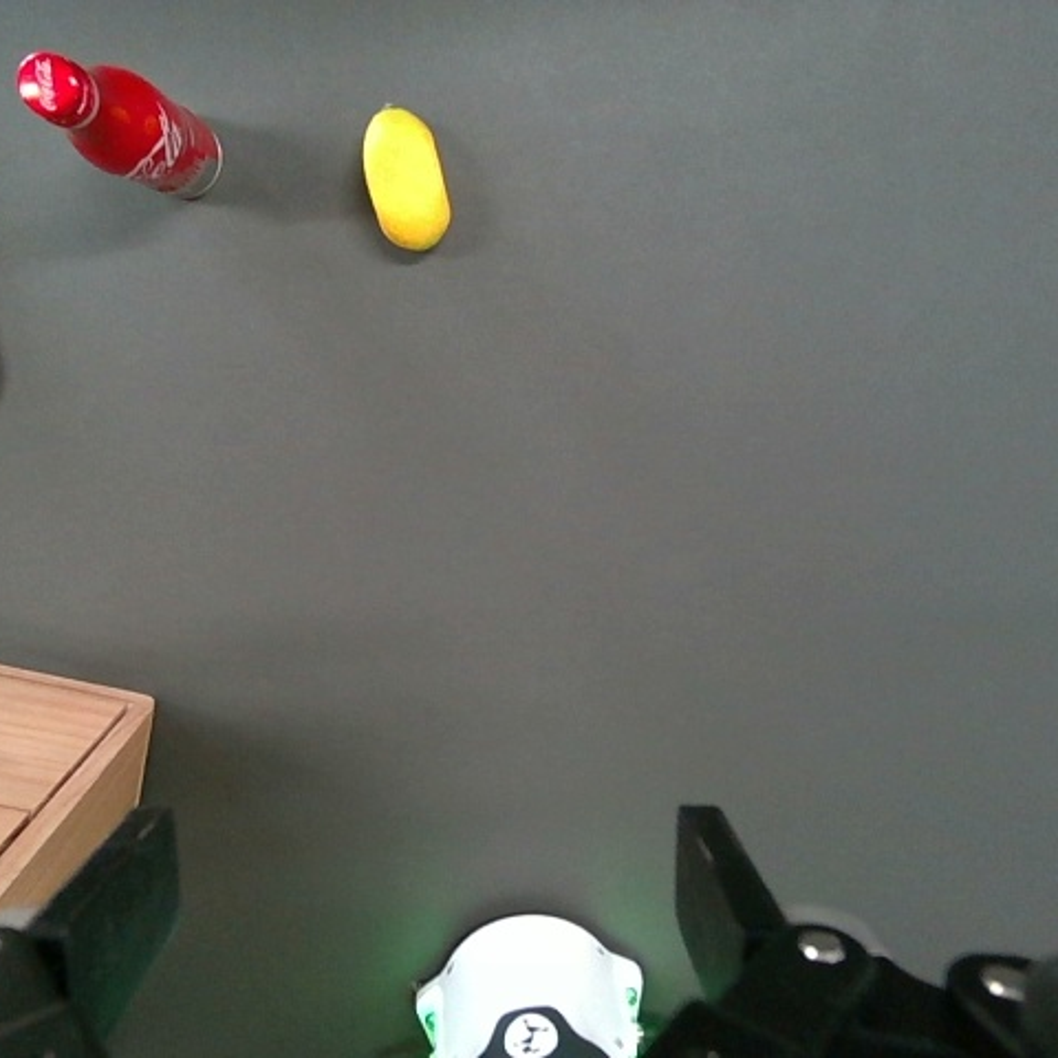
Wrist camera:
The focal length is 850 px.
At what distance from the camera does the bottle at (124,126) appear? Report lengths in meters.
0.423 m

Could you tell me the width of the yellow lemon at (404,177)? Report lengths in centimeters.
4.5 cm

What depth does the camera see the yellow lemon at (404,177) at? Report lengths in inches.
20.0 in

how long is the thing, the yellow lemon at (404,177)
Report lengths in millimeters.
86 mm

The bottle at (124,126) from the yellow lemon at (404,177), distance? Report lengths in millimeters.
159 mm

